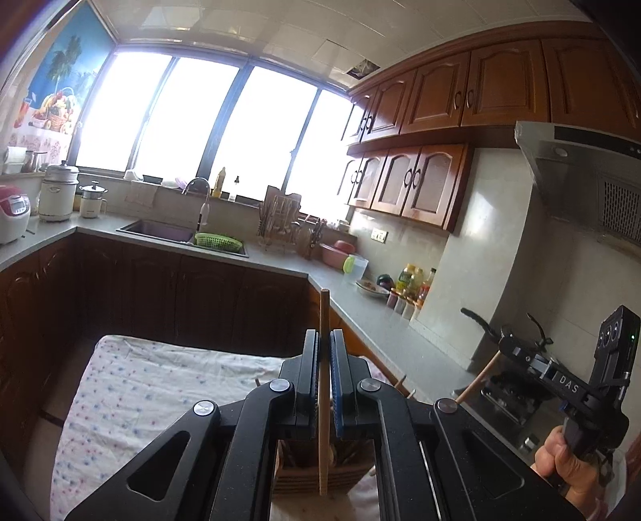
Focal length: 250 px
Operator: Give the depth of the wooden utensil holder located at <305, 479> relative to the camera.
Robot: 24.4cm.
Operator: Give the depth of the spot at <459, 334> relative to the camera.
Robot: 83.9cm.
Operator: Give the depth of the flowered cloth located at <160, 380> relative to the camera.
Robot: 39.1cm.
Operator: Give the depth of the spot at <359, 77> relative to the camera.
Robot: 142.5cm.
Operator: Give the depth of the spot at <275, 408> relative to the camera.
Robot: 6.9cm.
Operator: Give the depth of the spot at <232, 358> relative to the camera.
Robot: 55.8cm.
